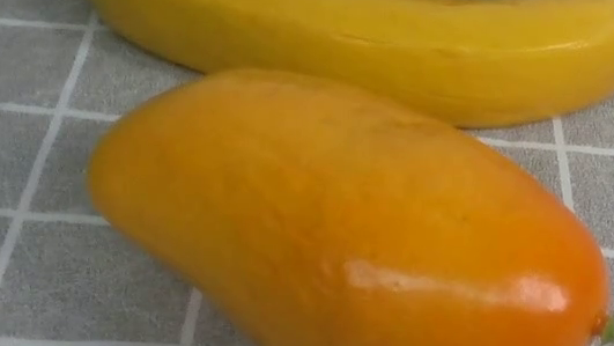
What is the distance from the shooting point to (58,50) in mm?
323

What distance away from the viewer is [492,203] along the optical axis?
20.8 cm

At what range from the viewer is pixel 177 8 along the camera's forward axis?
11.75 inches

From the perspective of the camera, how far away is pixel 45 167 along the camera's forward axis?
28.9 cm

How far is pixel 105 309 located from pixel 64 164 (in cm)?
5.1

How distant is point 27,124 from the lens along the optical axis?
30.1cm

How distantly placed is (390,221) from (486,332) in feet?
0.09

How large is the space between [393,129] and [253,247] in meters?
0.04

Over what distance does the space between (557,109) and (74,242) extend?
0.14 meters

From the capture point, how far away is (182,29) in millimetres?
301

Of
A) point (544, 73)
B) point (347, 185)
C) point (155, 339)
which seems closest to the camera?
point (347, 185)

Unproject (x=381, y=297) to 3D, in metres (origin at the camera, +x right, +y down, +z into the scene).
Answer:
(0.014, 0.023, 0.197)

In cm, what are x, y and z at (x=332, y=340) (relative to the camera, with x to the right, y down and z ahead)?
(0.5, 3.2, 20.3)

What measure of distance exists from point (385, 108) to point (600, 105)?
10.2cm

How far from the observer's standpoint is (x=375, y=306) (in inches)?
7.76

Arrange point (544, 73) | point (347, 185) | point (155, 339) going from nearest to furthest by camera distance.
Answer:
point (347, 185)
point (155, 339)
point (544, 73)

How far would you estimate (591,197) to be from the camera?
0.929 ft

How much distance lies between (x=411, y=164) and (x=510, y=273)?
0.100 ft

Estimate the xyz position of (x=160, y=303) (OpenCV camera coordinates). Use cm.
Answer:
(-3.5, 3.1, 25.7)

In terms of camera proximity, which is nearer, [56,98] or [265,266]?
[265,266]

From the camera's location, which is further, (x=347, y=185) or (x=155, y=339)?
(x=155, y=339)

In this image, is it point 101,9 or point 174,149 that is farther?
point 101,9

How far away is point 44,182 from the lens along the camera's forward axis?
0.936 feet
